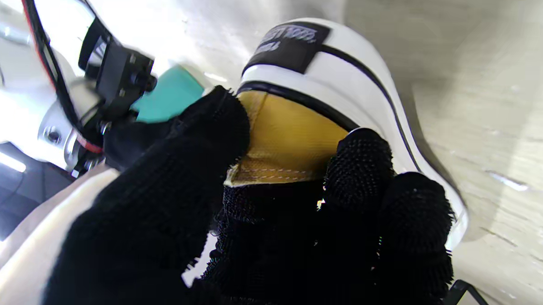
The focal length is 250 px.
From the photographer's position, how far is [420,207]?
0.086 metres

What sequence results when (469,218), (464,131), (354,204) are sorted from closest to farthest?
(354,204), (464,131), (469,218)

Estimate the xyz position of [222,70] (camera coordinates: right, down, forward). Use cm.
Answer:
(-6.4, -10.6, 32.9)

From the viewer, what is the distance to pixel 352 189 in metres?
0.098

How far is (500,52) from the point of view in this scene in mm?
92

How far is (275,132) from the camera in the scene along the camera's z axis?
0.109 m

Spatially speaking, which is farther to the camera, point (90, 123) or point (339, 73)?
point (90, 123)

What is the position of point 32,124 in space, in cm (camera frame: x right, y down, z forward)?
(-17.6, -2.1, 18.2)

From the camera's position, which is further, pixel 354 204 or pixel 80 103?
pixel 80 103

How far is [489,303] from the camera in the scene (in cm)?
27.9

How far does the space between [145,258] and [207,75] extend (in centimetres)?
36.4

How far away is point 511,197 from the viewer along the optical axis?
138 millimetres

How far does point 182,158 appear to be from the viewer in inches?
2.79

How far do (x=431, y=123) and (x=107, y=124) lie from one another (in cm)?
23.2

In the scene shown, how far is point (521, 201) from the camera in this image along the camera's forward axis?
5.32 inches

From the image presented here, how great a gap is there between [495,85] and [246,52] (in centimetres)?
19.4

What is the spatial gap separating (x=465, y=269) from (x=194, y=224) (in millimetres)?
319

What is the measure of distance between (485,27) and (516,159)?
0.231 feet

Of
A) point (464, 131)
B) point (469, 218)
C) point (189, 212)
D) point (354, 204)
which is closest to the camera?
point (189, 212)

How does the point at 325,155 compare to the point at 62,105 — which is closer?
the point at 325,155

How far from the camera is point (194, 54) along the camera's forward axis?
1.175ft

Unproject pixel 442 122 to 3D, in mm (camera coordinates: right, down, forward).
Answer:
(92, -16, 134)

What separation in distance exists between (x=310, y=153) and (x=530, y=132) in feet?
0.306
